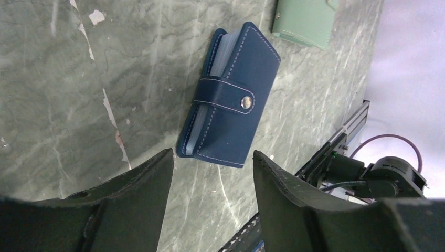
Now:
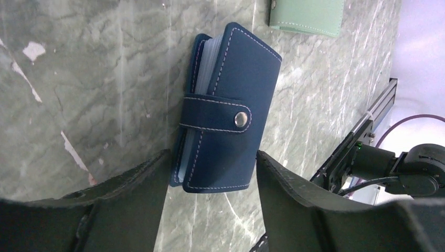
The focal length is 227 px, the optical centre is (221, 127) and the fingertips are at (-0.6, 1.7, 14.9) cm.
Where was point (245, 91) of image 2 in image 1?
[252, 80]
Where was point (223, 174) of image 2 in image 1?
[225, 148]
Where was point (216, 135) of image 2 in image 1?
[226, 112]
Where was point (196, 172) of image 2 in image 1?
[205, 142]
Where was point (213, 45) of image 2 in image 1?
[230, 38]
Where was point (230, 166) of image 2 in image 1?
[232, 143]
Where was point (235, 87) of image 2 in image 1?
[245, 75]
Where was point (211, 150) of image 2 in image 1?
[219, 125]
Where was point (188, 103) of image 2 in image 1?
[204, 83]
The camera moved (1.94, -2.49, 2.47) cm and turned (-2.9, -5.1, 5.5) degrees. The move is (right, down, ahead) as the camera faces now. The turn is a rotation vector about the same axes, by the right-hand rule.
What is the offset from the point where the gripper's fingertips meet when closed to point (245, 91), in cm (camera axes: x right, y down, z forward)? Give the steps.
In image 1: (252, 80)
Lens distortion: small
Without the rotation = (252, 80) rotated by (2.9, 5.1, -5.5) degrees = (268, 63)
Disparity in y = 63 - 91 = -28 px
Pixels from centre = 63 - 127 = -64 px
Depth = (focal length * move down - pixels from centre * move ahead) / disparity = (227 * (-2.49) - (-64) * 2.47) / (-28) = (-565.23 - (-158.08)) / (-28) = -407.15 / (-28) = 14.5 cm
Right of the camera = (x - centre x) * depth / focal length = (245 - 221) * 14.5 / 227 = 1.5 cm
Down from the camera = (y - centre y) * depth / focal length = (91 - 127) * 14.5 / 227 = -2.3 cm
Offset = (right, down, depth) - fingertips = (1.5, -2.3, 14.5) - (-0.6, 1.7, 14.9) = (2.1, -4.0, -0.4) cm
If I closed now, would that point be between the fingertips? no
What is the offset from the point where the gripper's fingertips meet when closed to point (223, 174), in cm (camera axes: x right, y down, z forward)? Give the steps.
In image 1: (225, 148)
Lens distortion: small
Without the rotation = (225, 148) rotated by (2.9, 5.1, -5.5) degrees = (247, 135)
Disparity in y = 135 - 174 = -39 px
Pixels from centre = 135 - 127 = 8 px
Depth = (focal length * move down - pixels from centre * move ahead) / disparity = (227 * (-2.49) - 8 * 2.47) / (-39) = (-565.23 - 19.76) / (-39) = -584.99 / (-39) = 15.0 cm
Right of the camera = (x - centre x) * depth / focal length = (223 - 221) * 15.0 / 227 = 0.1 cm
Down from the camera = (y - centre y) * depth / focal length = (174 - 127) * 15.0 / 227 = 3.1 cm
Offset = (right, down, depth) - fingertips = (0.1, 3.1, 15.0) - (-0.6, 1.7, 14.9) = (0.7, 1.4, 0.1) cm
If I closed now, would that point be between the fingertips? yes
